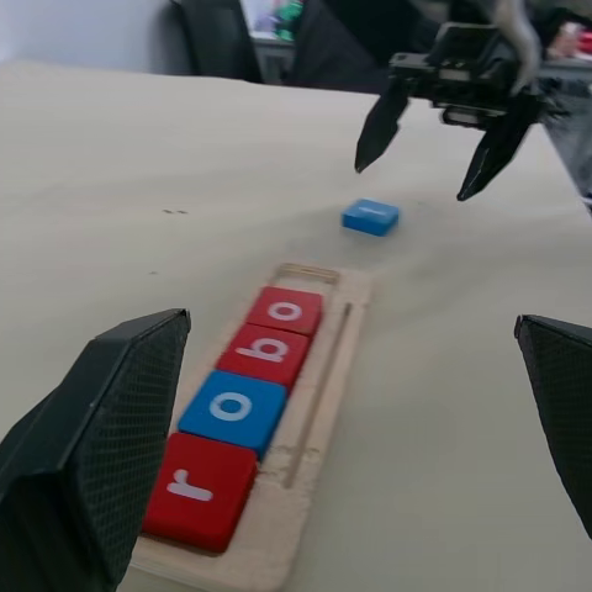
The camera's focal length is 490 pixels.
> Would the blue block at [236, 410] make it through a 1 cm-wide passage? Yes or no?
No.
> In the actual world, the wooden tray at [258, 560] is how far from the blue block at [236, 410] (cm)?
5.1 cm.
